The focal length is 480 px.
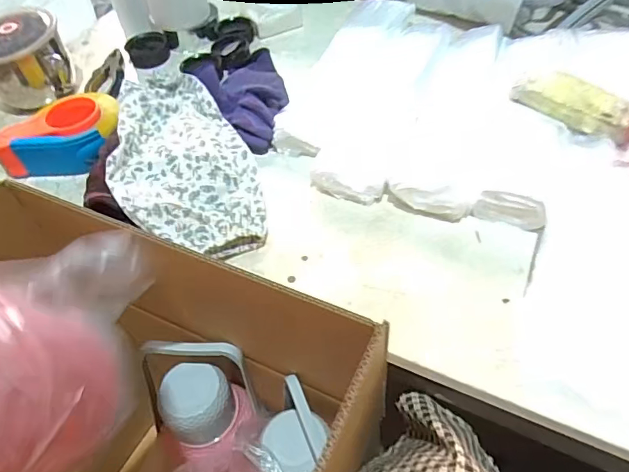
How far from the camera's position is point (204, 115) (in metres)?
0.686

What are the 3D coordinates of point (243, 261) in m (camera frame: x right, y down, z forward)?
(-0.082, 0.029, 0.557)

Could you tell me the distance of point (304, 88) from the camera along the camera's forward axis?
2.476ft

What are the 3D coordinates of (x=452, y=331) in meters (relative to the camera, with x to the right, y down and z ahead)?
(0.138, 0.095, 0.480)

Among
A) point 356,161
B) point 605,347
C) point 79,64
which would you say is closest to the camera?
point 605,347

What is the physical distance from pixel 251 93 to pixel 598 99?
46.3 centimetres

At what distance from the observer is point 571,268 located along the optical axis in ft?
1.676

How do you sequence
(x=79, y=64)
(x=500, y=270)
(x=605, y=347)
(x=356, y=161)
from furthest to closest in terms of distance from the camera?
(x=79, y=64)
(x=356, y=161)
(x=500, y=270)
(x=605, y=347)

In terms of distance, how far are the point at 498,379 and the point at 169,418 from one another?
0.445 m

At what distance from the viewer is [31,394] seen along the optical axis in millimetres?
309

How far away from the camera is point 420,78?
0.716 meters

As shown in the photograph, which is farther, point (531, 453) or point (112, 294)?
point (531, 453)

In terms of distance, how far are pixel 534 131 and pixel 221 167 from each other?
40.4 centimetres

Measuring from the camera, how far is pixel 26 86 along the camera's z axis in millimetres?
785

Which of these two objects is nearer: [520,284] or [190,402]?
[520,284]

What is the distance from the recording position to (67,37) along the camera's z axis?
0.989 metres

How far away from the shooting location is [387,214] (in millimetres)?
594

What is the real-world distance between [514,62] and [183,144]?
49.0 cm

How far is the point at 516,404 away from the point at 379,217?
0.255 meters

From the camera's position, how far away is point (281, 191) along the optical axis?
62.9cm

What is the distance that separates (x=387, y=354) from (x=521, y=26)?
2.092 ft

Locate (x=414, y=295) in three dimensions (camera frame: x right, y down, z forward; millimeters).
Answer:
(107, 63, 515)

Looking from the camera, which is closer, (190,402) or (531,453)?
(531,453)
